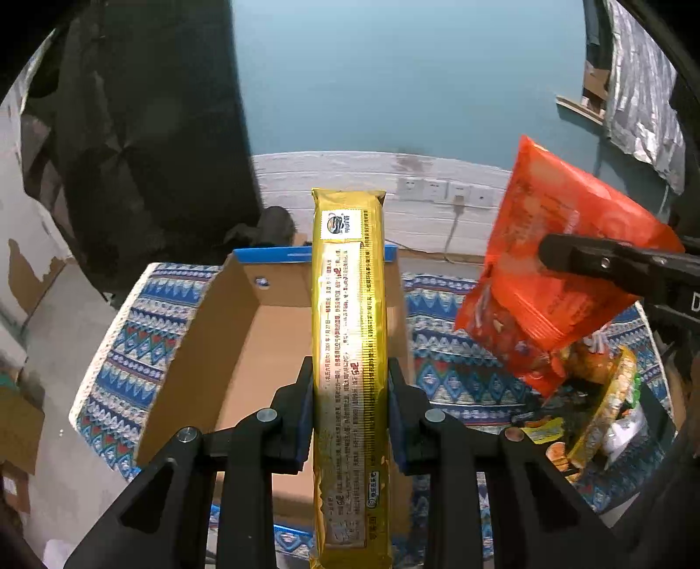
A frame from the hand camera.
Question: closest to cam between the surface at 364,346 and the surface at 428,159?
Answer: surface at 364,346

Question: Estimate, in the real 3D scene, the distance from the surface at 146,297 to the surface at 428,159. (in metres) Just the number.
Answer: 0.848

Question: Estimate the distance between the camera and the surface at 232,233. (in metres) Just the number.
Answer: 0.784

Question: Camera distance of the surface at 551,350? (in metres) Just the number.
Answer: 0.113

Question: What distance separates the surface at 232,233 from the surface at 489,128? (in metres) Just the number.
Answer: 0.880

